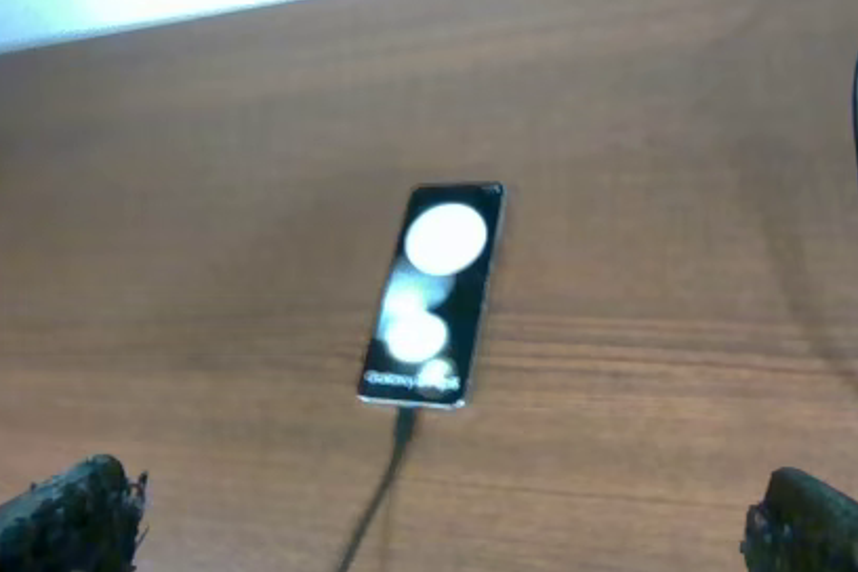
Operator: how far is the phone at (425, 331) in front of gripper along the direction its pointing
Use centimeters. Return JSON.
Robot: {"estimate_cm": 29.7}
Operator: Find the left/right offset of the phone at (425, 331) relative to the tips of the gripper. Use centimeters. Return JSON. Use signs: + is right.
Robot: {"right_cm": -1.8}
